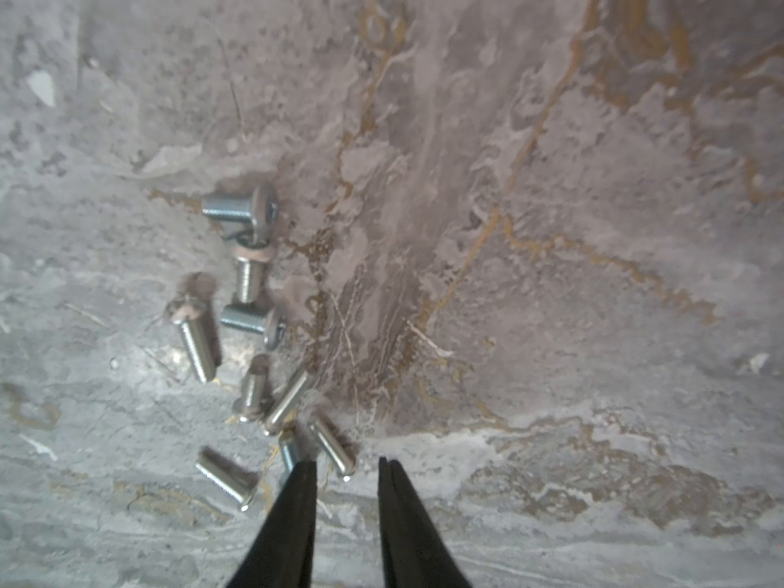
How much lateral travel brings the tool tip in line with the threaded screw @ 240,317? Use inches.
left 1.2 in
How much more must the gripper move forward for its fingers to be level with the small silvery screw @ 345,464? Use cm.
1.2 cm
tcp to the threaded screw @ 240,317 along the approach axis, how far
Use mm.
13 mm
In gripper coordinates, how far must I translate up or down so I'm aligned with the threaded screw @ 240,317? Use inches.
up 1.7 in
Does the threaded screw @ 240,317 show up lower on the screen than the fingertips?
no
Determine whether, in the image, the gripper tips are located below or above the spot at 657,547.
above
